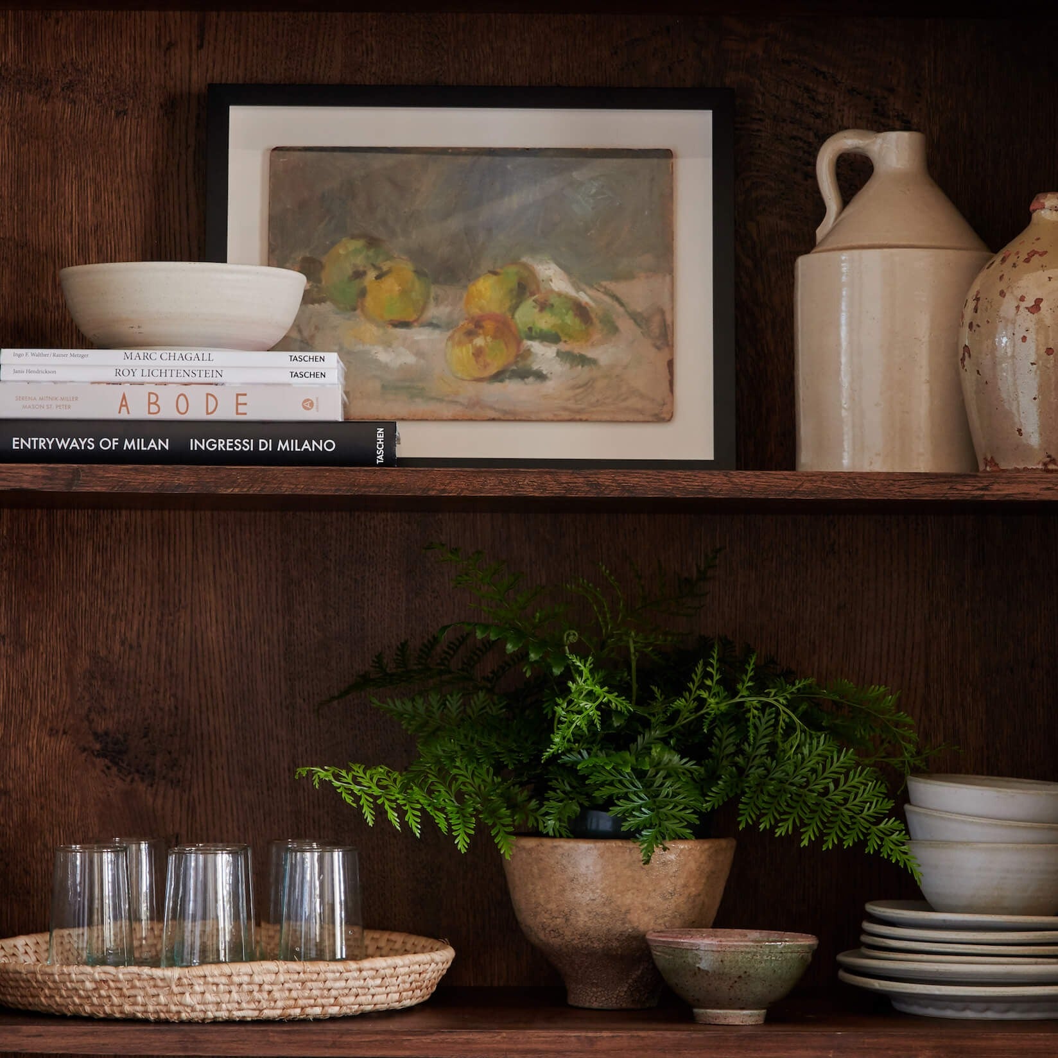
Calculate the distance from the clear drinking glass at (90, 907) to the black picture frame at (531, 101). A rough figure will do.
0.7 metres

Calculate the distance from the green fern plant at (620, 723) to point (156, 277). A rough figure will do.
0.5 metres

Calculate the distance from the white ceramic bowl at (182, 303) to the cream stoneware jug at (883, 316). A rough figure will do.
0.5 metres

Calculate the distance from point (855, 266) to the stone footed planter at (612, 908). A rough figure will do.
0.5 metres

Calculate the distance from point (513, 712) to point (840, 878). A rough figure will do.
0.3 metres

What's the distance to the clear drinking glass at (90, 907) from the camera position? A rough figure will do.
1.6 metres

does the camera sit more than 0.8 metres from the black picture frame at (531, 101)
yes

